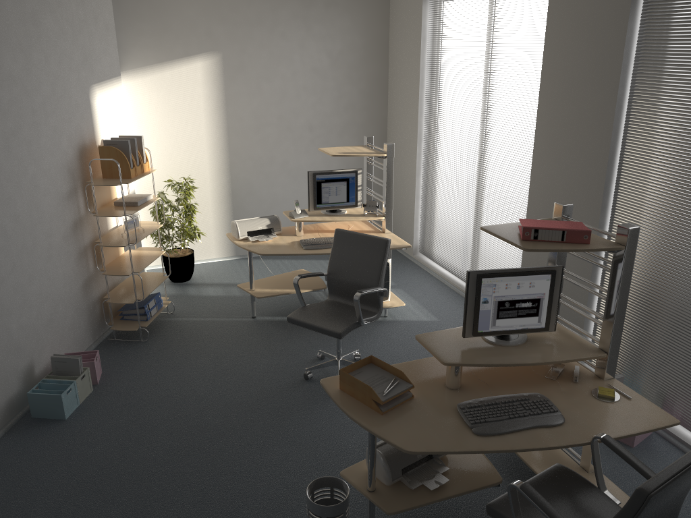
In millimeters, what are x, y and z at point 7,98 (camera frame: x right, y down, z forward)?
(-2189, -1043, 3878)

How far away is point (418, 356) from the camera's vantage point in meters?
4.88

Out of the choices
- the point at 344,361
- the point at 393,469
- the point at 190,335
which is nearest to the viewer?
the point at 393,469

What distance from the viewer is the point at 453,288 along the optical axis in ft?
20.4

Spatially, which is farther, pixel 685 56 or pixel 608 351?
pixel 685 56

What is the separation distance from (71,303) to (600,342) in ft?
12.6

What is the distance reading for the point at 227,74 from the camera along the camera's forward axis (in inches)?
254

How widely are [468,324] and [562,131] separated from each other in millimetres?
2068

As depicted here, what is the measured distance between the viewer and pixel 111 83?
521 cm

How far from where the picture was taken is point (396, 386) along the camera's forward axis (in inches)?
116

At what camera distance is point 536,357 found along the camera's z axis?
3.05 meters

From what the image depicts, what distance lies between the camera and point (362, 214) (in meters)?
5.63

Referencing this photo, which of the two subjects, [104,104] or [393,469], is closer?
[393,469]

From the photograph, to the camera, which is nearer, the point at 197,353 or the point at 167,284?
the point at 197,353

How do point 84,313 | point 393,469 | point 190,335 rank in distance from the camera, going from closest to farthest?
point 393,469, point 84,313, point 190,335

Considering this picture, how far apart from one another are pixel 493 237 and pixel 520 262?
1.42 feet

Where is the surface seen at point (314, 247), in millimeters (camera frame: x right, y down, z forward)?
(-266, -102, 5176)

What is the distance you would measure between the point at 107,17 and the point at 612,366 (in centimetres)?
474

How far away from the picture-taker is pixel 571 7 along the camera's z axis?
420cm

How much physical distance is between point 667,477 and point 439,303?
12.9 feet

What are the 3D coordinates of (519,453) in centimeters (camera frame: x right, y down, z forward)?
(102, 114, 351)

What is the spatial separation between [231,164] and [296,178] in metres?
0.79

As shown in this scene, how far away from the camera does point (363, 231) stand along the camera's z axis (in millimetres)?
5679
